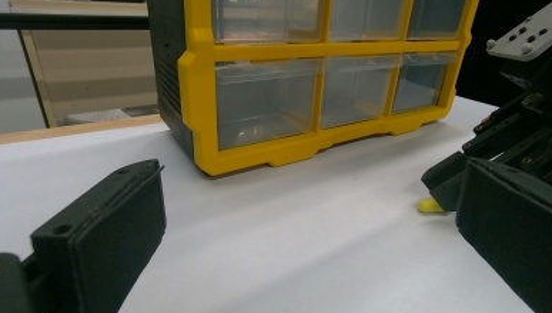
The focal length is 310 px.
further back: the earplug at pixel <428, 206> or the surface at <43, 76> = The surface at <43, 76>
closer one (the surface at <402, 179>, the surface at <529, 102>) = The surface at <529, 102>
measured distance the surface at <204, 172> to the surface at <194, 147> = 0.039 metres
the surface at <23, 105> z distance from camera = 1.041 metres
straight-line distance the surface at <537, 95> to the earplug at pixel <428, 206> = 0.117 metres
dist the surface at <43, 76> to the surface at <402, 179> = 1.211 metres
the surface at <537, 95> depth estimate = 0.234 metres
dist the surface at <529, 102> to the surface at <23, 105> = 1.338 metres
